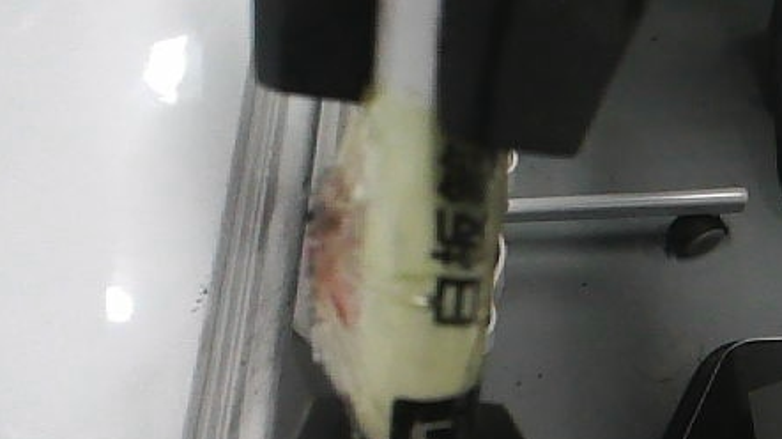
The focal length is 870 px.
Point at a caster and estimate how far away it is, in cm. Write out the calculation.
Location: (701, 232)
Edges: (666, 237), (728, 237)
Apparent size = 728 - 666 = 62 px
Physical size ~ 7.4 cm
Distance = focal length * physical size / apparent size = 870 * 7.4 / 62 = 103.8 cm
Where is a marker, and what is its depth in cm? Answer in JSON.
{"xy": [420, 431], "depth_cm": 9.5}
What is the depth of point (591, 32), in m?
0.083
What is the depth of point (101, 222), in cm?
21.3
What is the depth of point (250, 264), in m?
0.200
